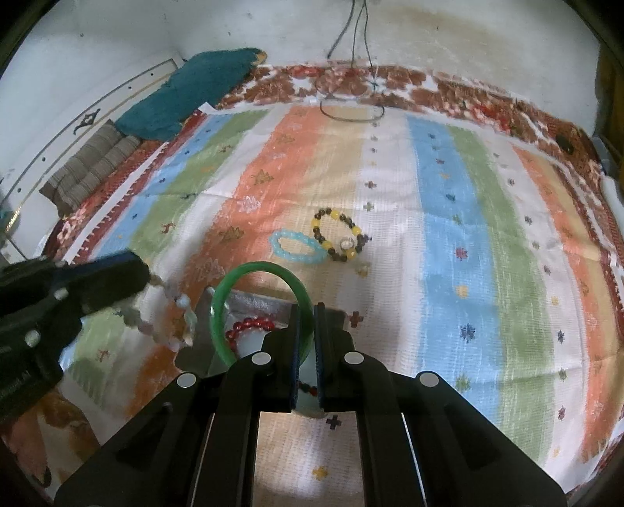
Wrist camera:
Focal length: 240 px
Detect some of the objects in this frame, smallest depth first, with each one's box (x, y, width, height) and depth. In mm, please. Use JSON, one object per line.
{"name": "red bead bracelet", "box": [225, 317, 51, 36], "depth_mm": 240}
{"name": "black and yellow bracelet", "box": [311, 207, 59, 55], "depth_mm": 300}
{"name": "light blue bead bracelet", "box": [269, 229, 59, 35], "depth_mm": 303}
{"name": "teal pillow", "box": [115, 48, 146, 93], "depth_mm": 634}

